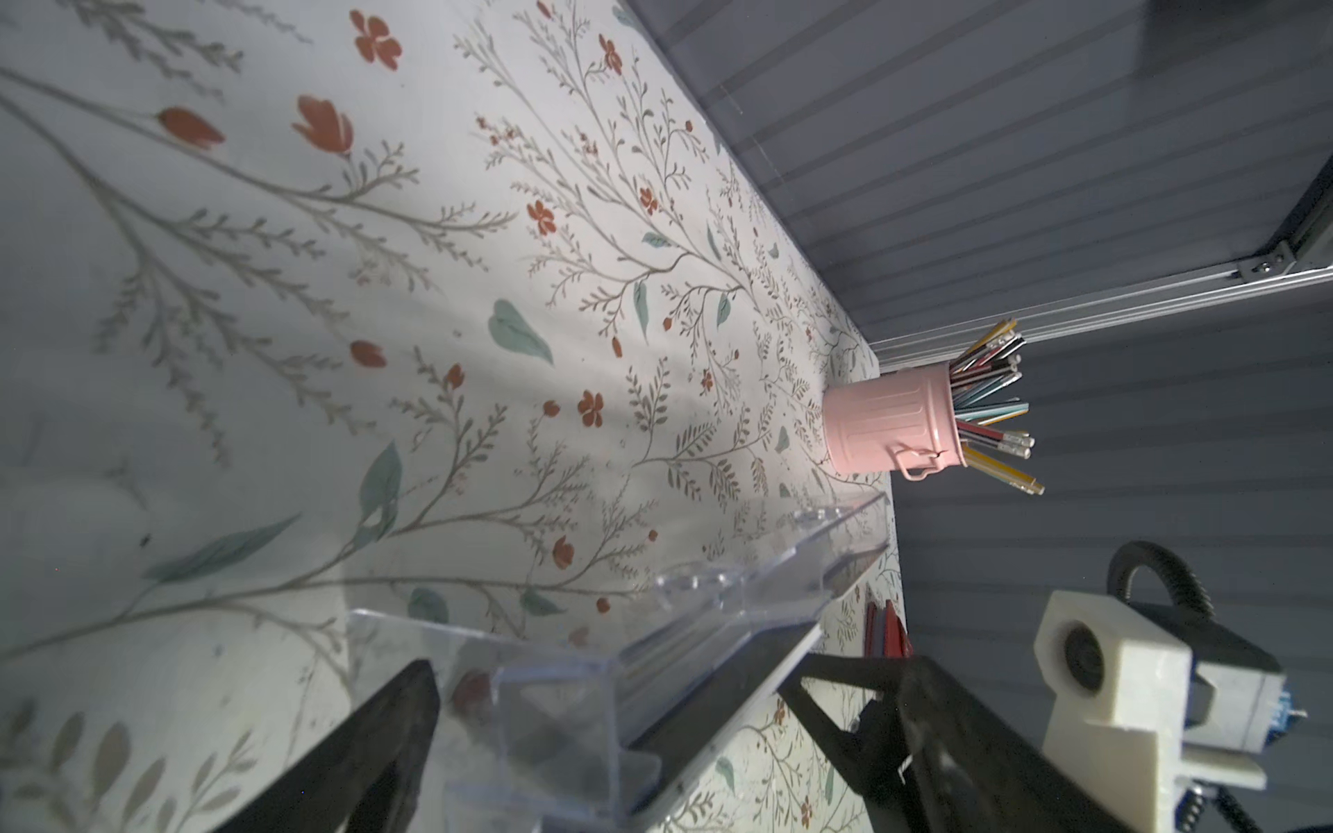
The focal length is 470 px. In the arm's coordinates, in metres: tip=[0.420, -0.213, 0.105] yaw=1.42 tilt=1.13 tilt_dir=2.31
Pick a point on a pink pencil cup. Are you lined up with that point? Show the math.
Pink pencil cup: at (891, 426)
Where the gripper would land if lowered straight down: (431, 651)
Gap right in the picture ≈ 0.379 m
Gap up in the picture ≈ 0.145 m
Picture right, in the arm's axes = (cos(yaw), sin(yaw)) = (cos(1.42), sin(1.42)) = (0.150, 0.989)
Picture up, in the arm's axes = (-sin(yaw), cos(yaw)) = (-0.989, 0.150)
Move = gap right × picture right + gap up × picture up = 0.379 × (0.150, 0.989) + 0.145 × (-0.989, 0.150) = (-0.087, 0.397) m
Target = tip + move = (0.420, -0.213) + (-0.087, 0.397) = (0.333, 0.184) m
Length of the move = √((-0.087)² + 0.397²) = 0.406 m
Lined up (within 0.02 m)? 0.406 ≥ 0.02, so no
